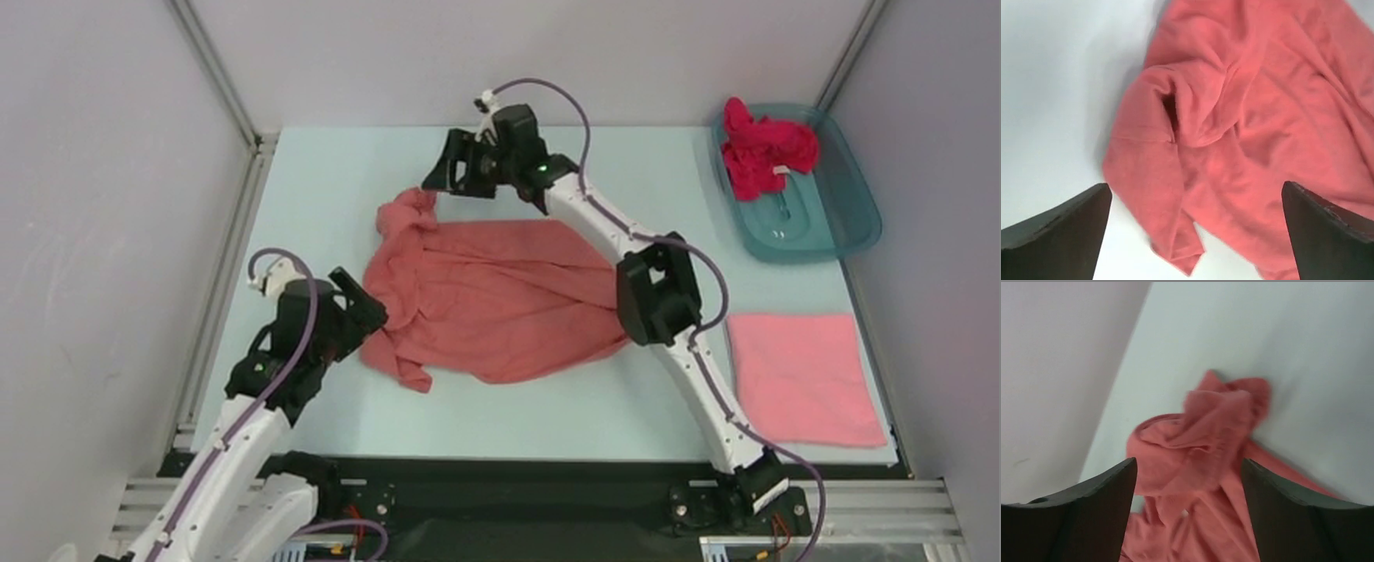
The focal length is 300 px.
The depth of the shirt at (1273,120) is 307 mm.
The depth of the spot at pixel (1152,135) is 245 mm.
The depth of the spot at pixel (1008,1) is 218 mm.
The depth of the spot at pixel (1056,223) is 95 mm.
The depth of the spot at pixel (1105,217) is 143 mm.
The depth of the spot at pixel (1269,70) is 299 mm.
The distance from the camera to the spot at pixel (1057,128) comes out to 232 mm.
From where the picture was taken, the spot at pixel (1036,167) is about 227 mm away.
